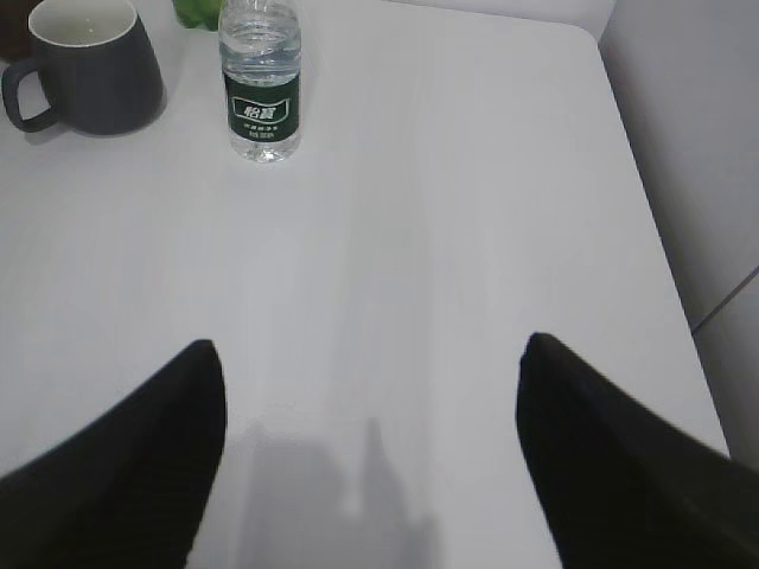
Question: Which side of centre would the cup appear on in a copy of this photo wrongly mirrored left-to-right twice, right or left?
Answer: Left.

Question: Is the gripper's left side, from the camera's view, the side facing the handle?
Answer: Yes.

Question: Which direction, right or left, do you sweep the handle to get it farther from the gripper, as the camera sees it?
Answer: Left.

